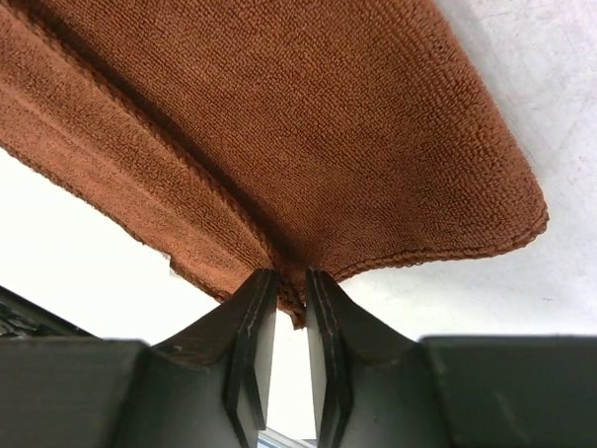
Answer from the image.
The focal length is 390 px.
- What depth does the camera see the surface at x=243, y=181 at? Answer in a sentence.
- The photo places the surface at x=243, y=181 at a depth of 13.6 cm.
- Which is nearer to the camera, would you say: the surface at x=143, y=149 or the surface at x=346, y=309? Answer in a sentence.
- Comparing the surface at x=143, y=149 with the surface at x=346, y=309, the nearer to the camera is the surface at x=346, y=309.
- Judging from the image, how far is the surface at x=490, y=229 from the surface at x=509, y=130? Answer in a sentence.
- Taking depth into account, the surface at x=490, y=229 and the surface at x=509, y=130 are 2.8 cm apart.
